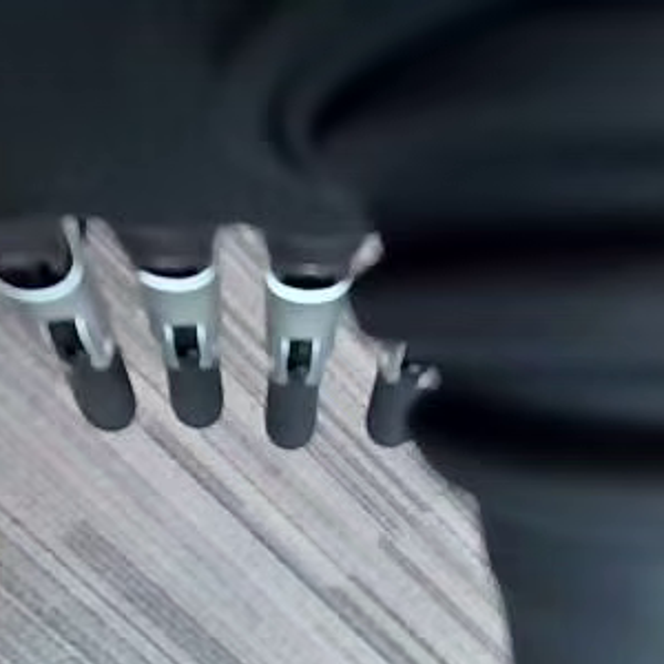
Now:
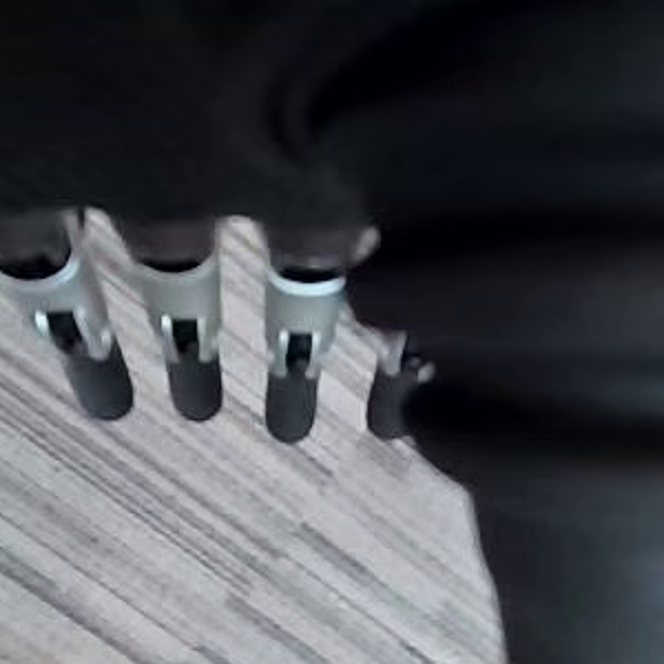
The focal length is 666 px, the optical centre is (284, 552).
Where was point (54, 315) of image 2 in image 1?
on the gripper
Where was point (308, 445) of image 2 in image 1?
hidden
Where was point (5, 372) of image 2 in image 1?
hidden
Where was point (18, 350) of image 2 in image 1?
hidden
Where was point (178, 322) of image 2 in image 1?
on the gripper
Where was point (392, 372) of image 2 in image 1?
on the gripper
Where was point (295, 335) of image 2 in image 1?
on the gripper
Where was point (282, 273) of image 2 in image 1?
on the gripper
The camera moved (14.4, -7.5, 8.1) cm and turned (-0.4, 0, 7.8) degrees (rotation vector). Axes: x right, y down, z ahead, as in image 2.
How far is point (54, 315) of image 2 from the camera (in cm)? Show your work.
In image 1: it moves with the camera, so can't triangulate
Estimated depth ≈ 13.8 cm
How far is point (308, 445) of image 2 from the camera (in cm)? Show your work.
In image 1: hidden, so can't triangulate
Estimated depth ≈ 64.0 cm
